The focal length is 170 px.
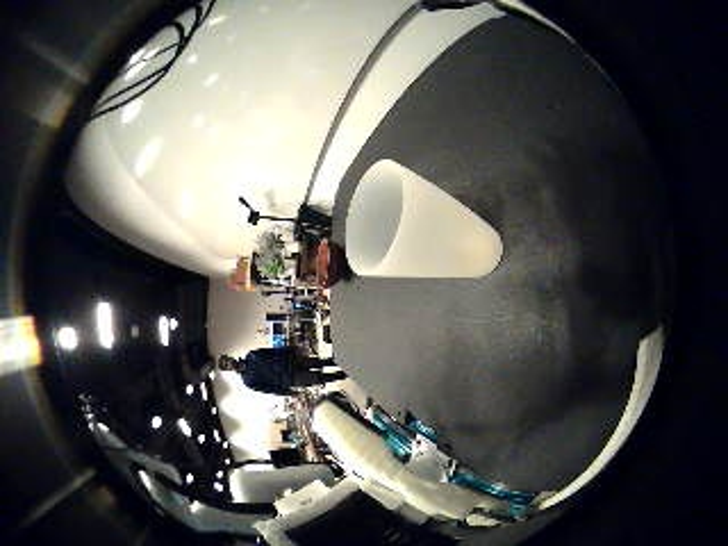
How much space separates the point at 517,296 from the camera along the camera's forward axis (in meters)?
0.164

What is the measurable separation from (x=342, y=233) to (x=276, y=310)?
481.8cm

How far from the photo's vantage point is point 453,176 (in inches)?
10.20

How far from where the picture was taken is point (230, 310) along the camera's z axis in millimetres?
4170

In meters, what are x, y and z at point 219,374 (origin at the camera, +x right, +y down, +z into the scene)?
(-4.171, 3.024, 3.539)

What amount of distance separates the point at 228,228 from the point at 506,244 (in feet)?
6.286

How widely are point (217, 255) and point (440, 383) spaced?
3079mm

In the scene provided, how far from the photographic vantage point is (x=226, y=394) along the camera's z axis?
3.419 meters

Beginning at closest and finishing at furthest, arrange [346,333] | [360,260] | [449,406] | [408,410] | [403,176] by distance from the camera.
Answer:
1. [403,176]
2. [360,260]
3. [449,406]
4. [408,410]
5. [346,333]

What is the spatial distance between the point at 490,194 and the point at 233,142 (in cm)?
95.3

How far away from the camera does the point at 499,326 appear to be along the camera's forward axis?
178mm

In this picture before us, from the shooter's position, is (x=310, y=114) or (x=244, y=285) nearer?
(x=310, y=114)

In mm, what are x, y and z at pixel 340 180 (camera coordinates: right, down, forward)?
(-143, -489, 911)

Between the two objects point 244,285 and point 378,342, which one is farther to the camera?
point 244,285

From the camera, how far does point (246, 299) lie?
4.426 m

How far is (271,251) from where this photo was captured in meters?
1.334

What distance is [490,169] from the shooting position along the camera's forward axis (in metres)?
0.199

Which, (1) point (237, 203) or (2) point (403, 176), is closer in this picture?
(2) point (403, 176)

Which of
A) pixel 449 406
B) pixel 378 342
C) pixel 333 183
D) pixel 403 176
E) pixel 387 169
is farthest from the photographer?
pixel 333 183

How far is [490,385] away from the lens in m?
0.168

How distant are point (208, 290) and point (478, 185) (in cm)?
616.7

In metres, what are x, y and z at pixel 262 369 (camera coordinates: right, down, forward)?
(-1.010, 0.994, 1.413)

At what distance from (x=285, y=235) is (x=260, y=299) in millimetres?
3901
